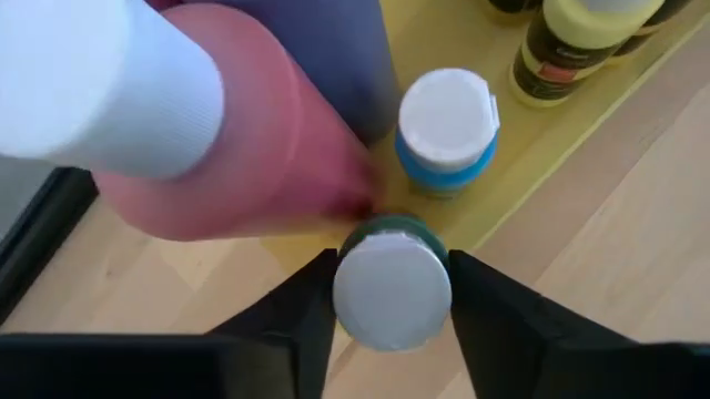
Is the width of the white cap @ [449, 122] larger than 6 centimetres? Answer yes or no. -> no
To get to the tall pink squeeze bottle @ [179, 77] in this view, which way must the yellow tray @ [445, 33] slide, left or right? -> left
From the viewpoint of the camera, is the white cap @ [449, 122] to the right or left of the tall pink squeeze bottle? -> right
